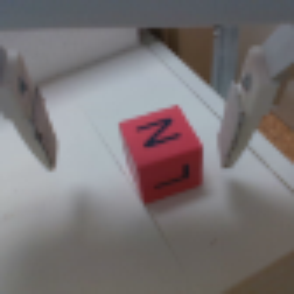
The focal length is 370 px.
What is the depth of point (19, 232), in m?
0.200
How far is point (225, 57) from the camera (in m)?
0.443
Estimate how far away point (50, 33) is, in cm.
25.7
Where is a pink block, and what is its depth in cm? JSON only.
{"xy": [166, 152], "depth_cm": 17.8}
